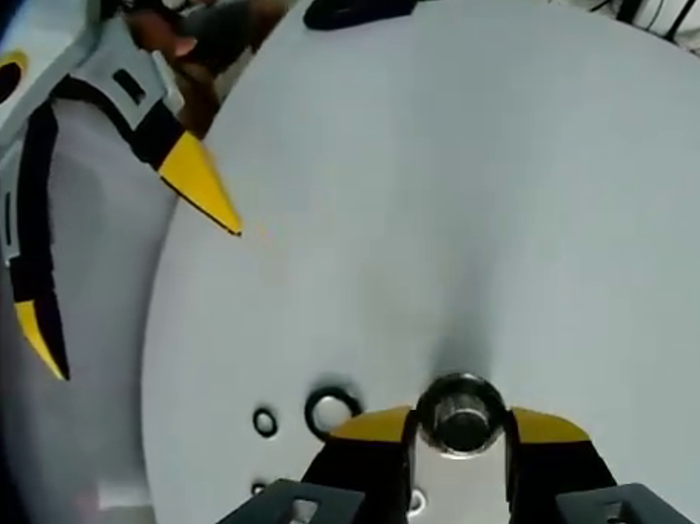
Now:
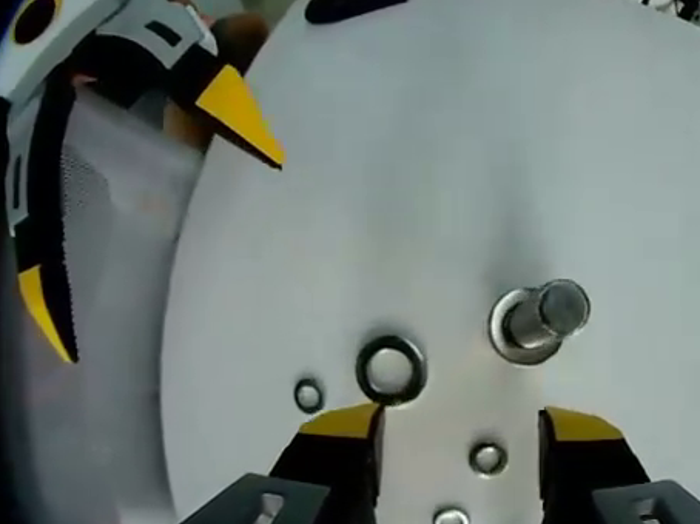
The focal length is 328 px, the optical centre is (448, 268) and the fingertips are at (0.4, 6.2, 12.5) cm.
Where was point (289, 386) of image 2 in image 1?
[247, 411]
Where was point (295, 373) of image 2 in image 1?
[253, 402]
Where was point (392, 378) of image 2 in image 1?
[334, 421]
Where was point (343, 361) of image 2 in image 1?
[294, 398]
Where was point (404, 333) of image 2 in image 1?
[347, 385]
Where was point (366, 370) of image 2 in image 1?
[311, 413]
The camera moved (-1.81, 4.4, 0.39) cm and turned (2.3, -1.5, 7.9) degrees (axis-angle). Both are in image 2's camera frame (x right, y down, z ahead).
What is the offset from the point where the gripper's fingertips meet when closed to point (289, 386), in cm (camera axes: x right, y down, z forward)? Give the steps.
Match in image 1: (247, 411)
Lens distortion: too large to triangulate
Depth by eye ≈ 15.1 cm
Right of the camera ≈ -8.4 cm
Down from the camera ≈ 6.2 cm
Offset = (right, down, depth) - fingertips = (-8.4, 6.2, 15.1) - (0.4, 6.2, 12.5) = (-8.8, 0.0, 2.6) cm
Between the fingers? no
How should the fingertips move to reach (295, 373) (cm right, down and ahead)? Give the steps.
Match in image 1: (253, 402)
Lens distortion: too large to triangulate
Depth by eye ≈ 15.3 cm
Right of the camera ≈ -8.1 cm
Down from the camera ≈ 5.5 cm
Offset = (right, down, depth) - fingertips = (-8.1, 5.5, 15.3) - (0.4, 6.2, 12.5) = (-8.5, -0.7, 2.8) cm
Between the fingers? no
